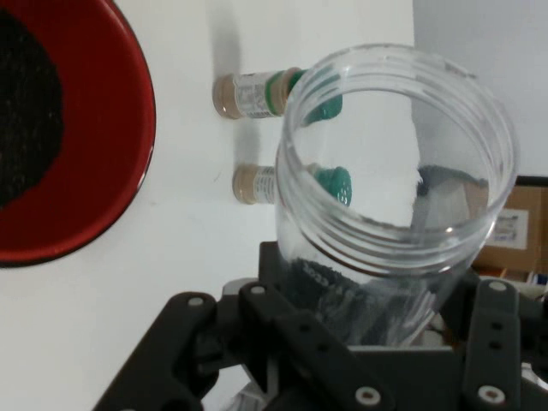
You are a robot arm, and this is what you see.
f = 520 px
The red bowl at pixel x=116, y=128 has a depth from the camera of 30.9 cm.
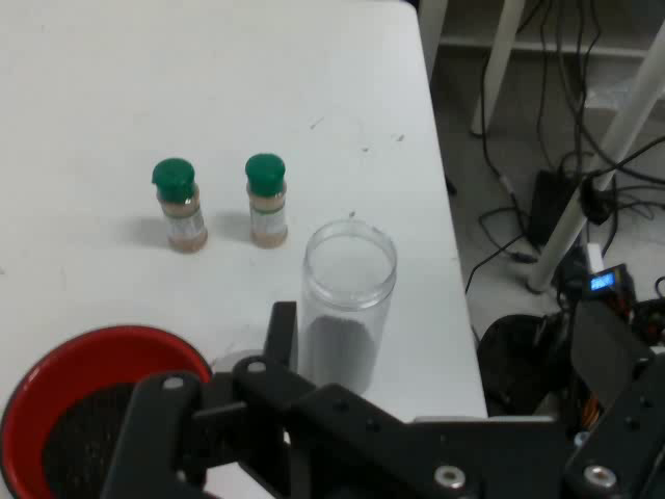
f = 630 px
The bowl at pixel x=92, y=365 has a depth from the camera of 50.7 cm.
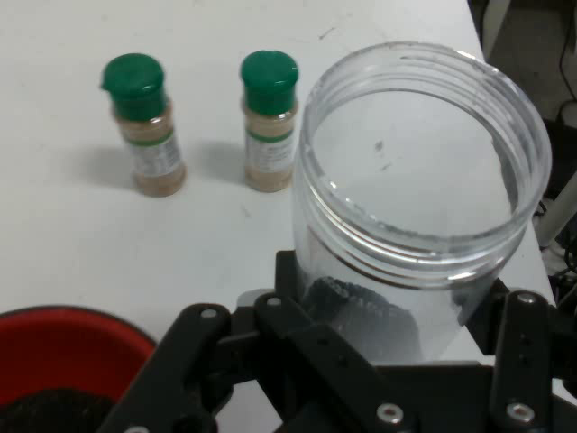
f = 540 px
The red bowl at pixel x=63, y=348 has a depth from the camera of 29.0 cm.
